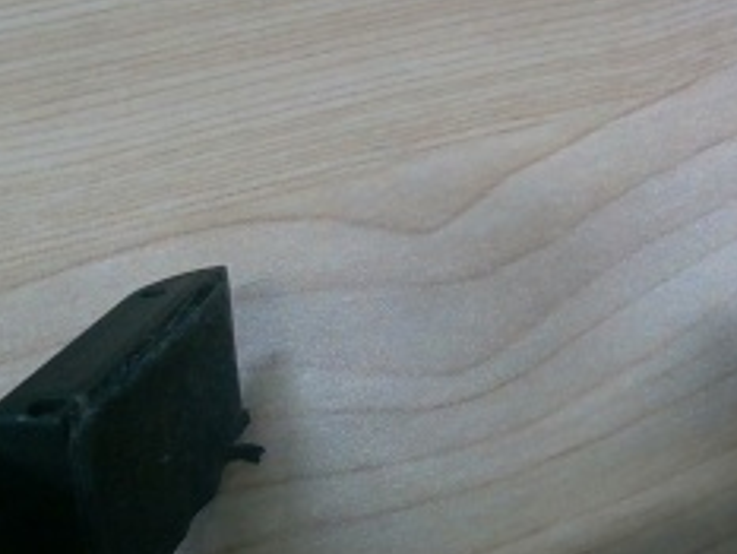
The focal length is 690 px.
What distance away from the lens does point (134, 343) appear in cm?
7.9

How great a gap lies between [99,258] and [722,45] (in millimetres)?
154

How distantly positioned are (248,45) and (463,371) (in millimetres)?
97

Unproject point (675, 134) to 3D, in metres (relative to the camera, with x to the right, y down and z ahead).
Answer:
(0.071, -0.033, 0.152)

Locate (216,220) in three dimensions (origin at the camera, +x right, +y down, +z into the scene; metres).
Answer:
(-0.032, -0.012, 0.152)

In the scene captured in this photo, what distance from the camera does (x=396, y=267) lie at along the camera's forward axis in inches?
5.63

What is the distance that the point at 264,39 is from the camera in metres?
0.173

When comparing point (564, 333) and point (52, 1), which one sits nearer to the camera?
point (564, 333)

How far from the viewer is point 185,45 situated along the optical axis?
6.86 inches

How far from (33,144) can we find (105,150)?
0.017 m

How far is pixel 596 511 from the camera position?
0.389 feet

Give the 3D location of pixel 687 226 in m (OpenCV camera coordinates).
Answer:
(0.069, -0.011, 0.141)

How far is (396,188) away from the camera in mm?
152

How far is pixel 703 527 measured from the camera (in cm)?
11.5

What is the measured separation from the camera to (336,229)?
14.8cm

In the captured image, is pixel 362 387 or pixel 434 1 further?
pixel 434 1

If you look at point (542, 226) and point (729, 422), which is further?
point (542, 226)

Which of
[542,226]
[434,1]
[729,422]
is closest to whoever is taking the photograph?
[729,422]

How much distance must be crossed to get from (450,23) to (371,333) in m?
0.085

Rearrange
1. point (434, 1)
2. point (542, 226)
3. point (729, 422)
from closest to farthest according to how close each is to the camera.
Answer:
1. point (729, 422)
2. point (542, 226)
3. point (434, 1)

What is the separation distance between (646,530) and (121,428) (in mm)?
91

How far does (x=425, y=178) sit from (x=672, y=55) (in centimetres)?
7.1

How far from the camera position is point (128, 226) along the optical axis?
153mm
